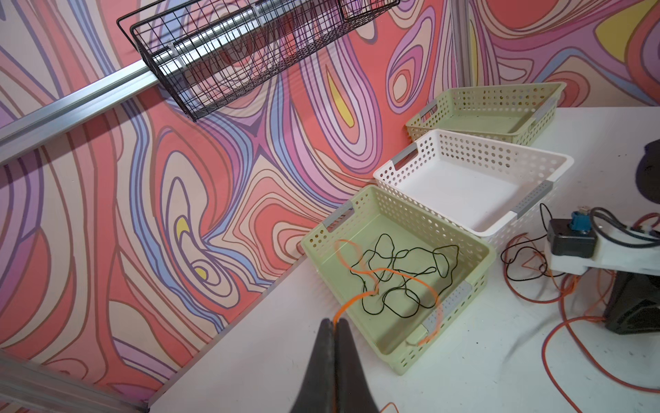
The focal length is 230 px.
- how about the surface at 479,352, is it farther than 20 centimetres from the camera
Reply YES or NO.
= YES
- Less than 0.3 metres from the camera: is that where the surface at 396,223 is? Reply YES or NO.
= NO
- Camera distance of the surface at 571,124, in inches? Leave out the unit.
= 20.8
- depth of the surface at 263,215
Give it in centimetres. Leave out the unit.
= 54.2
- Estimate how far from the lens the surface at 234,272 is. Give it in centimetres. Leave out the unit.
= 53.8
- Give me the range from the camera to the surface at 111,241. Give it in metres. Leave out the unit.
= 0.405
